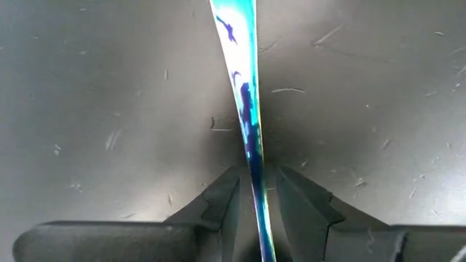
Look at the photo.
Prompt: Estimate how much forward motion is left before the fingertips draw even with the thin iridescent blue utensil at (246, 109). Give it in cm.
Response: 1.3 cm

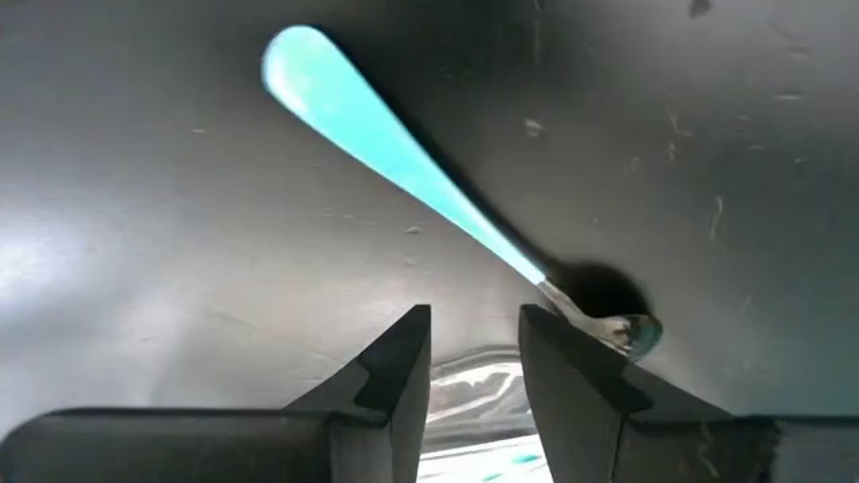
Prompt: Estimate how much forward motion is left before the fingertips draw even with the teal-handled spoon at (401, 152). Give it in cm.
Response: 1.8 cm

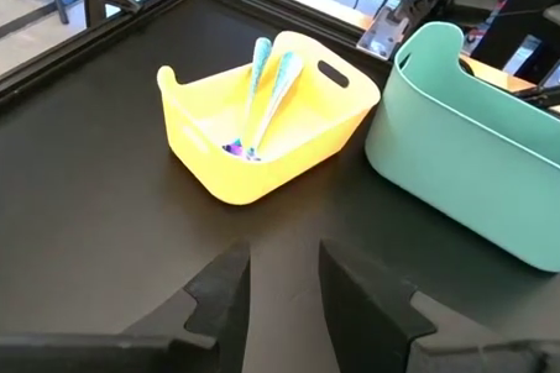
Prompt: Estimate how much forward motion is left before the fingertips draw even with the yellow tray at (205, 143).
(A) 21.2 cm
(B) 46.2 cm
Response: A

